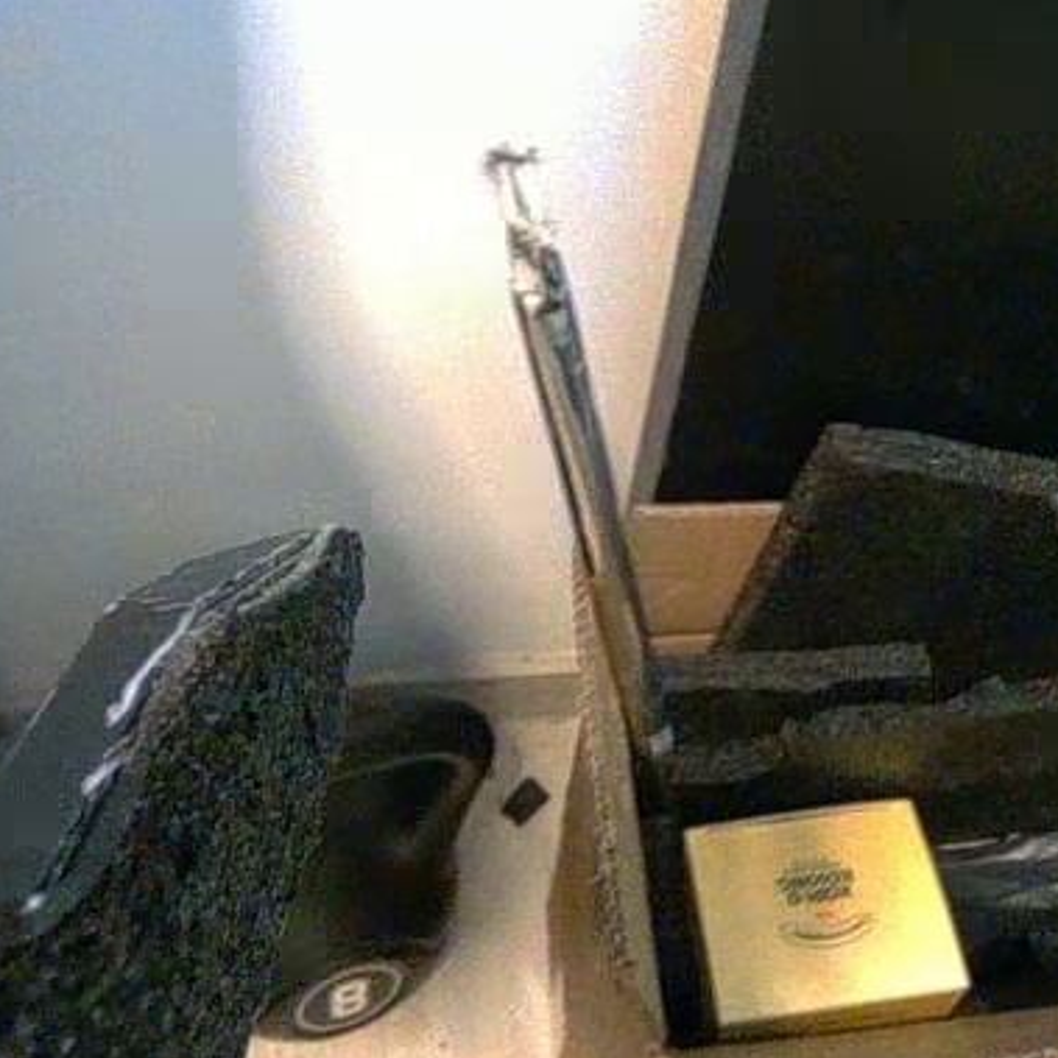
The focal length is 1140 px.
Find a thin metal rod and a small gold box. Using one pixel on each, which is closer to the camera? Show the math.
Thin metal rod: pixel (565, 386), depth ≈ 38.1 cm
Small gold box: pixel (824, 914), depth ≈ 42.2 cm
Compare the depths: 38.1 < 42.2
Answer: thin metal rod
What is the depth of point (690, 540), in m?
0.476
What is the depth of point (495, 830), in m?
0.772
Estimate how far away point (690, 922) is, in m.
0.430
